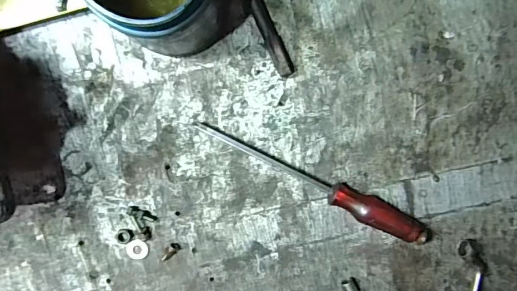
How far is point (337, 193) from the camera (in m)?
0.36
